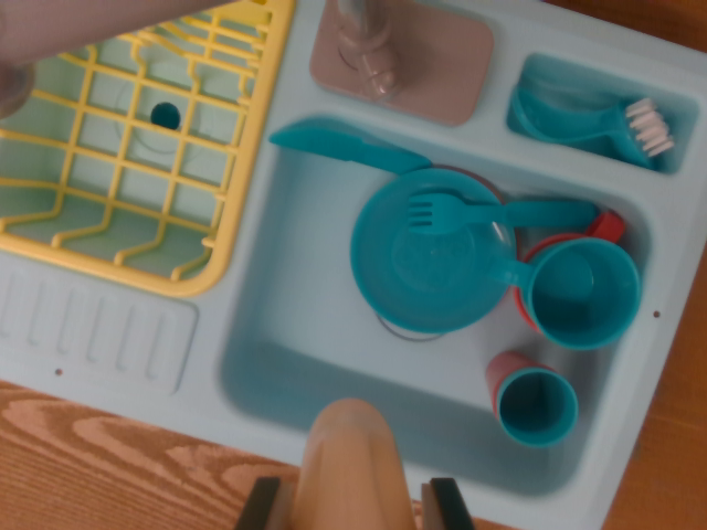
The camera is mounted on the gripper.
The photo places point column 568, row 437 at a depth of 0.392 m.
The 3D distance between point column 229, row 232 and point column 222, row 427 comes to 0.110 m.
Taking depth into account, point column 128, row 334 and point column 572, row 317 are 0.247 m apart.
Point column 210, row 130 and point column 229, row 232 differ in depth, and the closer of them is point column 229, row 232.
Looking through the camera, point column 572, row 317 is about 0.387 m away.
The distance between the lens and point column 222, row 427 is 0.373 m.
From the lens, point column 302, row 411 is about 0.397 m away.
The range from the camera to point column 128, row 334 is 0.363 m.
